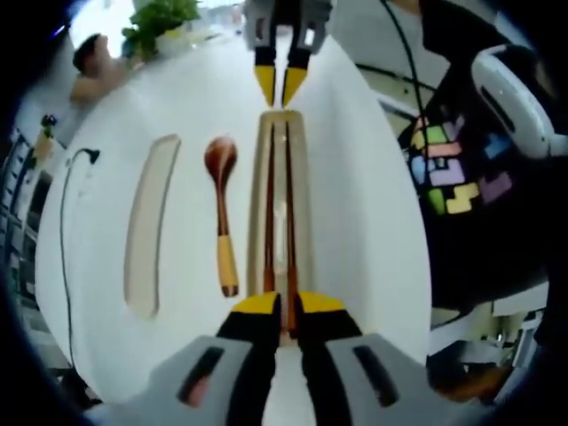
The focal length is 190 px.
In camera coordinates, point (311, 262) has a depth of 6 inches.
Point (161, 280) lies at roughly 6 inches from the camera.
Point (147, 250) lies at roughly 6 inches from the camera.
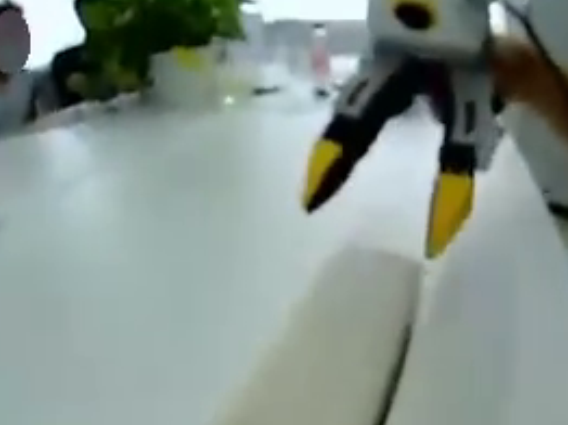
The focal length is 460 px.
In camera coordinates, point (20, 98) has a depth of 56 inches.
Point (76, 178) lies at roughly 22 inches from the camera.
Point (274, 343) lies at roughly 9 inches from the camera.
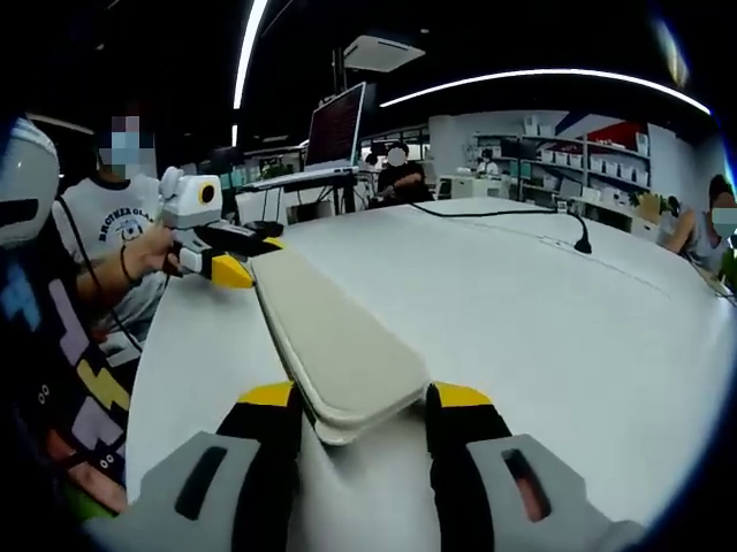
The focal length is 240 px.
In camera coordinates, point (477, 383) has a depth of 5 inches.
Point (346, 97) lies at roughly 21 inches from the camera.
Point (484, 145) lies at roughly 165 inches from the camera.
